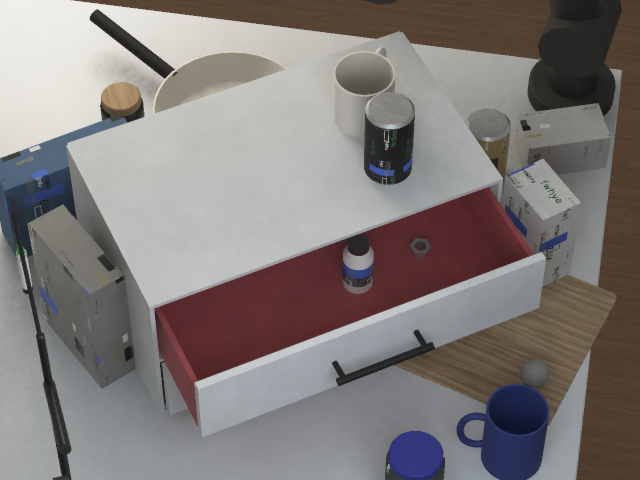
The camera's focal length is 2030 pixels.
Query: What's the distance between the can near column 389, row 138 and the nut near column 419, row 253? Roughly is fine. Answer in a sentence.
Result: It's about 21 centimeters.
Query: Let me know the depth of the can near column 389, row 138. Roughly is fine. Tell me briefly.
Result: Maybe 269 centimeters.
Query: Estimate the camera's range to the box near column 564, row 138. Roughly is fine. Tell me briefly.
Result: Somewhere near 306 centimeters.
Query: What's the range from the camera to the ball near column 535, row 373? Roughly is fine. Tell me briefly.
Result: Estimated at 283 centimeters.
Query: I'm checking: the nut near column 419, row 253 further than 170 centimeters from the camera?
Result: yes
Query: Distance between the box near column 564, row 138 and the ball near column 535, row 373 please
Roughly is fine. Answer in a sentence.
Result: That's roughly 41 centimeters.
